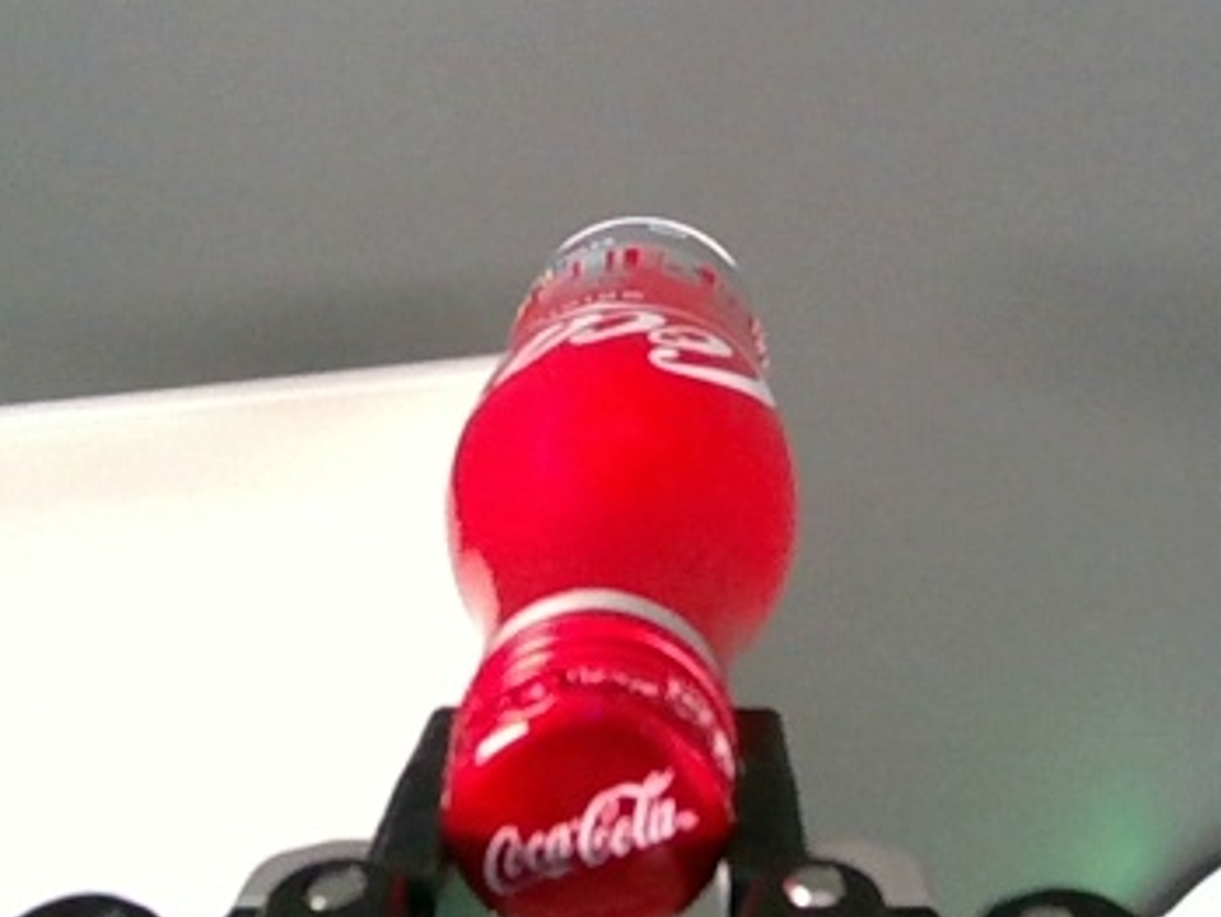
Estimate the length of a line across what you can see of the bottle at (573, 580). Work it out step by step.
Actual size ≈ 3.8 cm
Endpoints: (458, 579), (784, 582)
Apparent size = √((784 - 458)² + (582 - 579)²) = 326 px
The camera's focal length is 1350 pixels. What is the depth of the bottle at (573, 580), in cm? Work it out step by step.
Distance from the camera = focal length · actual size / apparent size = 1350 · 3.8 / 326 = 15.7 cm
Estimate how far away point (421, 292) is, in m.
0.534
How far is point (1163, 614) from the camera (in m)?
0.564
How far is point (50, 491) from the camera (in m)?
0.575
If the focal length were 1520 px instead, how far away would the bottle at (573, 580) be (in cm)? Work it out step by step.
Distance from the camera = focal length · actual size / apparent size = 1520 · 3.8 / 326 = 17.7 cm
